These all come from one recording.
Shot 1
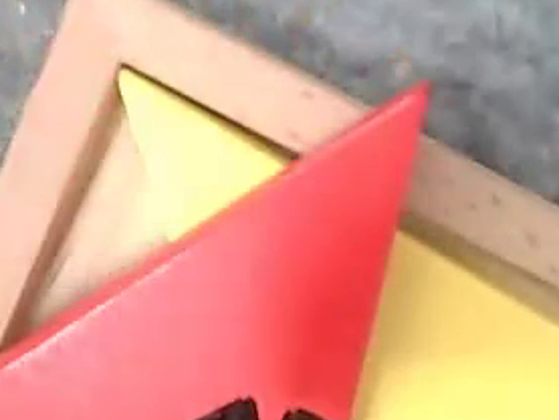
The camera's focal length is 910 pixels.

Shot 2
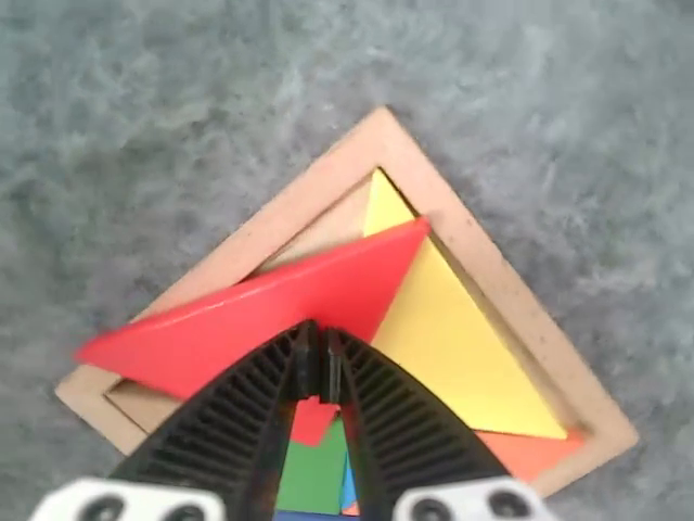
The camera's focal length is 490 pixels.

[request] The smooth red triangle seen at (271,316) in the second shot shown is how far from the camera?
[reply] Roughly 12.3 centimeters.
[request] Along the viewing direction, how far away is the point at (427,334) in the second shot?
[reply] About 12.9 centimeters from the camera.
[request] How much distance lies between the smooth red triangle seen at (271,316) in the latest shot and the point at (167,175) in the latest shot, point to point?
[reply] I'd say 4.4 centimeters.
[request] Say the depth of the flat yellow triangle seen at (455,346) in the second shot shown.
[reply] About 13.0 centimeters from the camera.
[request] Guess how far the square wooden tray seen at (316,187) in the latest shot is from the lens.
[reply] The square wooden tray seen at (316,187) in the latest shot sits about 11.7 centimeters away.
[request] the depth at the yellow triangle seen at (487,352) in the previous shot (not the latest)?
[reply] The camera is 13.9 centimeters from the yellow triangle seen at (487,352) in the previous shot (not the latest).
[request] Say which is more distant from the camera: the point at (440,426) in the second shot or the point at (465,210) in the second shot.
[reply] The point at (465,210) in the second shot, it's more distant.
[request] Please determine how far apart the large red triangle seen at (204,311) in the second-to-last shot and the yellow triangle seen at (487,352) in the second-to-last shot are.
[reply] My estimate is 4.4 centimeters.
